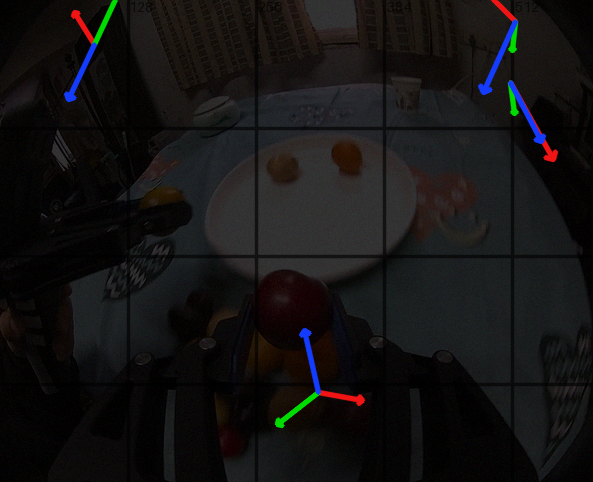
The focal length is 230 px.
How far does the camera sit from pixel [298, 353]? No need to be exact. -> The depth is 144 millimetres.
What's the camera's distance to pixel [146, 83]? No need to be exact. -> It's 1091 millimetres away.
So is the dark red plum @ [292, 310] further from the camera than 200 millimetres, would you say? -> no
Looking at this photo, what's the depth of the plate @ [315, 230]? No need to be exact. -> Depth: 252 millimetres.
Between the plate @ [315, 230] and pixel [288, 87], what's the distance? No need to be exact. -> They're about 1124 millimetres apart.
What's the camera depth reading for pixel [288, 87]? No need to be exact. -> Estimated at 1019 millimetres.
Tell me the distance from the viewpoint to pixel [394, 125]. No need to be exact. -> It's 375 millimetres away.
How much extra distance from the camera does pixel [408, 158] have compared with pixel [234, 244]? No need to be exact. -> 44 millimetres, approximately.
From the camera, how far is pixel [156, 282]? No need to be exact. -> 262 millimetres.
